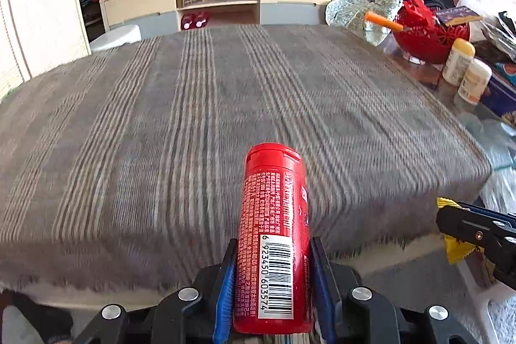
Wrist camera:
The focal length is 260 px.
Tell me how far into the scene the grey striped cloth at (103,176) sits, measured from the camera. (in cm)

That's 23.2 cm.

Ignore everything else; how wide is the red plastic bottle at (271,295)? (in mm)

About 30 mm across.

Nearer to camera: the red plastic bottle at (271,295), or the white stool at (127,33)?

Going with the red plastic bottle.

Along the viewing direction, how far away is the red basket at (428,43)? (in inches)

The camera is 17.3 in from the red basket at (428,43).

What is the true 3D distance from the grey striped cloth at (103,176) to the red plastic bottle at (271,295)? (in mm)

Approximately 236 mm.

